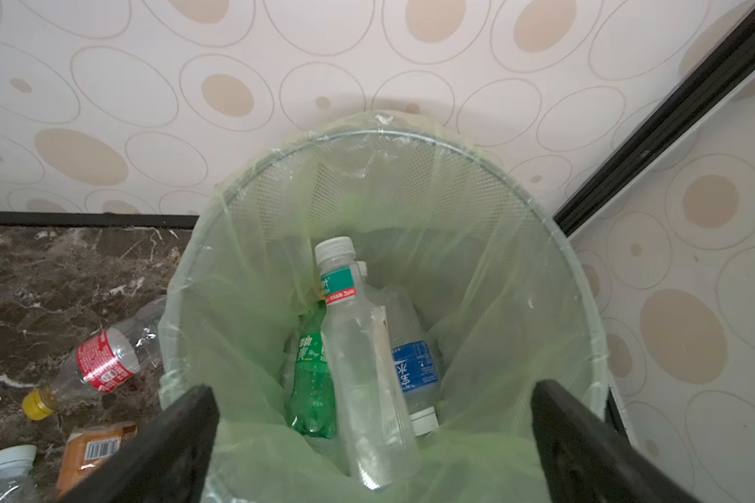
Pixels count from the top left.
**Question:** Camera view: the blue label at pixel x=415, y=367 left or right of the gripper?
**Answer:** right

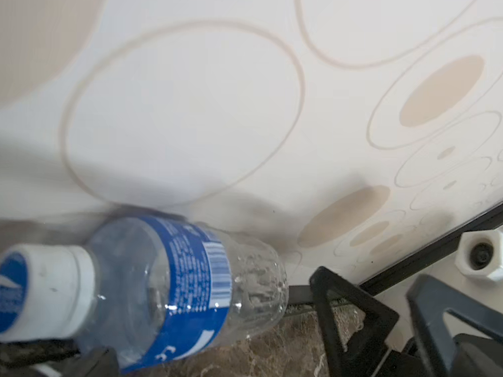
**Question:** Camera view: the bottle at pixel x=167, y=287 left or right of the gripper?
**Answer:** left

